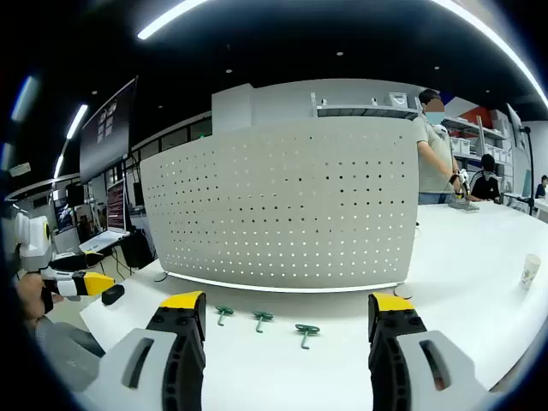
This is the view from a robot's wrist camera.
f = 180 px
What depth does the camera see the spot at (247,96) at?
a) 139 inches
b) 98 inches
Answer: b
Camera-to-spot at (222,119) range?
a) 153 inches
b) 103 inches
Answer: b
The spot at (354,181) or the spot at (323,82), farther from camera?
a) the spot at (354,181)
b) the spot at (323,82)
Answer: b
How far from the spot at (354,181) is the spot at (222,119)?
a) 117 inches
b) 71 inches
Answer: a
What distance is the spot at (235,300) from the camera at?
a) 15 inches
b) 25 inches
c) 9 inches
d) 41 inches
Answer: a
